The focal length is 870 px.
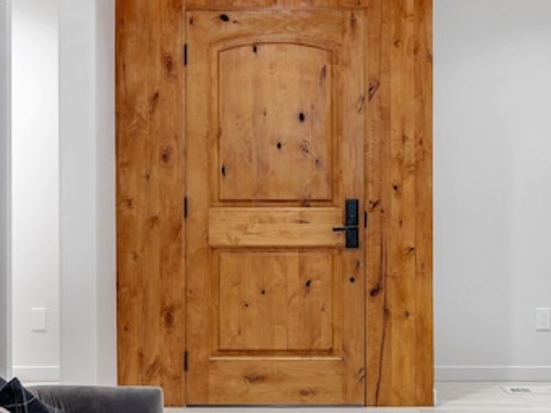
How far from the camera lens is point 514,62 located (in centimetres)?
527

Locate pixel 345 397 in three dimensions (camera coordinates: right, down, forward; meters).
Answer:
(0.37, 1.01, 4.60)

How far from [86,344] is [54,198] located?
4.64ft

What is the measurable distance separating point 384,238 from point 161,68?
1.48 m

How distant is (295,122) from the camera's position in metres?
4.60

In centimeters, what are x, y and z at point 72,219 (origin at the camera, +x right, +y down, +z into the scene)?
(-94, 6, 406)

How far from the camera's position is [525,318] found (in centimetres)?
530

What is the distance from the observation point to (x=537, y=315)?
17.4 ft

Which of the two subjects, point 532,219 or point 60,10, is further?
point 532,219

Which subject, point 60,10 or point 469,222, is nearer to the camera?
point 60,10

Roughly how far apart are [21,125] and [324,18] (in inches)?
77.5

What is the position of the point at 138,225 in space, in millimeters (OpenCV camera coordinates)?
(-720, 102, 4603)

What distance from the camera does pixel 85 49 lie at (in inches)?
160

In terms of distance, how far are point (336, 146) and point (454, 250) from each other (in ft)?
3.88

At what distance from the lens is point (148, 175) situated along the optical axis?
4.60m

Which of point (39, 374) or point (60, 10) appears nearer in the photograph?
point (60, 10)

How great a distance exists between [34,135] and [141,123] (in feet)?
3.21

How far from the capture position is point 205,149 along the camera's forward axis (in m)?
4.61

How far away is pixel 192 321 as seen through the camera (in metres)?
4.63

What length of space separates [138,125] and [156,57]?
371mm

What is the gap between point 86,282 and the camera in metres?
4.07
